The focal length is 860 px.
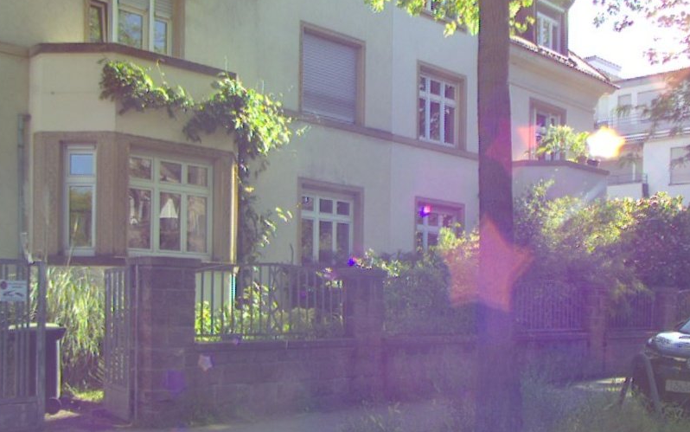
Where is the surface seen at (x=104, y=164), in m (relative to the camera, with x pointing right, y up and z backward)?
(-3.74, 0.77, -13.17)

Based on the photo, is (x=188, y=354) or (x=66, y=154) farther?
(x=66, y=154)

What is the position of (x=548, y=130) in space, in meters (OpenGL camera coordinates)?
(5.46, 2.18, -24.28)

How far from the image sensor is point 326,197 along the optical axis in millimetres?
21384

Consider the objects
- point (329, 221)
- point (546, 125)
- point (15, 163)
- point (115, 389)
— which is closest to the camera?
point (115, 389)

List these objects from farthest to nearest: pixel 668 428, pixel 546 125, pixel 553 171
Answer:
pixel 546 125, pixel 553 171, pixel 668 428

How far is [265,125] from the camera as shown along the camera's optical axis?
1570 cm

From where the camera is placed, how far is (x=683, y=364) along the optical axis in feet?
32.0

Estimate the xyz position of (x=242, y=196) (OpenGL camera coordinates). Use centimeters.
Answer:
(-195, 35, -1618)

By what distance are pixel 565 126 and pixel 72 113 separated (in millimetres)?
14746

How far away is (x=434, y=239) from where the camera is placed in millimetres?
22019

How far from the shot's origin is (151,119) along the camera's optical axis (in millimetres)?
13768

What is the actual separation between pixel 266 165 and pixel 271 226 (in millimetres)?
1274

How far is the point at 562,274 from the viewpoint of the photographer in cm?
1694

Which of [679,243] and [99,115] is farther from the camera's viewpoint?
[679,243]

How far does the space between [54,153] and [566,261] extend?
32.6ft

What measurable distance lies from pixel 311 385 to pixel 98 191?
4.81 m

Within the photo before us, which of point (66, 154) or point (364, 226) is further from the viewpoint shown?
point (364, 226)

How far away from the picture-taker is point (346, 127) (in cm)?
1916

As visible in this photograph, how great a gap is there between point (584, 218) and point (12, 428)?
16.6 m

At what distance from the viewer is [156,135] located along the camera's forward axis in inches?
544

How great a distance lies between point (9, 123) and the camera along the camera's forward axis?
13202mm

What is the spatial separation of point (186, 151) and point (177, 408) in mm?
6106
